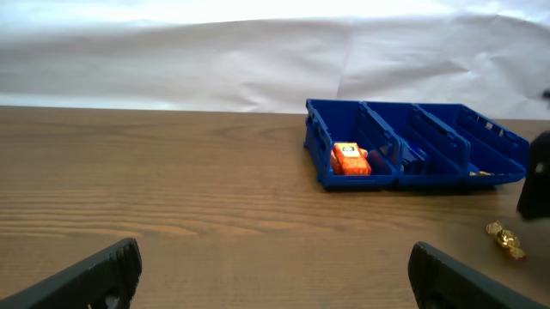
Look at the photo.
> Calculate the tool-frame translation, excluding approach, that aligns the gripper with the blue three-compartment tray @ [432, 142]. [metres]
right: 0.238; down: 0.105
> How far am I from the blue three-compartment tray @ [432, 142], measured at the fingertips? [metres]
0.433
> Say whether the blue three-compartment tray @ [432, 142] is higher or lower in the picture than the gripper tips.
higher
